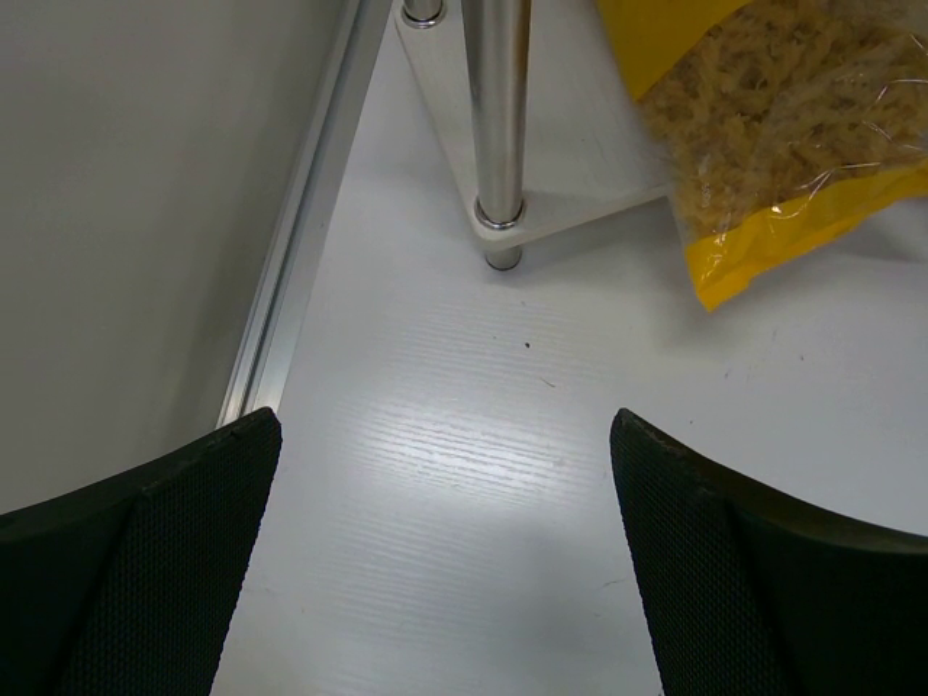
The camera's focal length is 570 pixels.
The yellow bag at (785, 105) lies to the gripper's right.
Measured along the approach axis, the fingertips are short of the yellow bag by 207 mm.
